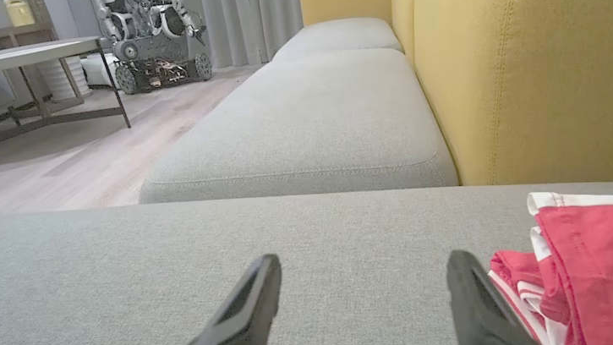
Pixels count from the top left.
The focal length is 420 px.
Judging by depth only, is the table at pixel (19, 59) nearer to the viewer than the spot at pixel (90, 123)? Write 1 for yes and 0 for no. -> 1
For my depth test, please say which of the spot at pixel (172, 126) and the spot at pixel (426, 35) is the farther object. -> spot at pixel (172, 126)
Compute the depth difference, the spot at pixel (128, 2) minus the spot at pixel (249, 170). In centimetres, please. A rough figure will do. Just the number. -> 296
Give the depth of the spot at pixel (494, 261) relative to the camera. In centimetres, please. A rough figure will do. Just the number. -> 31
